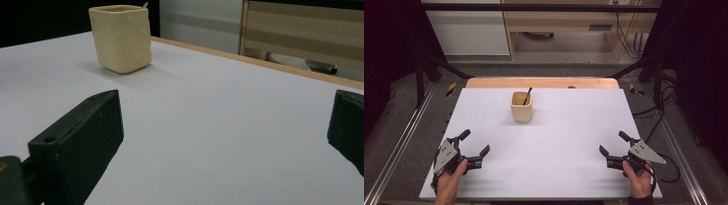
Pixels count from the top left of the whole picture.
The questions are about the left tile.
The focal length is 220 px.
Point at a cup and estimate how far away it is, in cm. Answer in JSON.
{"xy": [122, 38], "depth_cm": 36.3}
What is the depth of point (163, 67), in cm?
43.7
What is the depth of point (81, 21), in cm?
113.4
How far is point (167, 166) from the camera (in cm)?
21.0
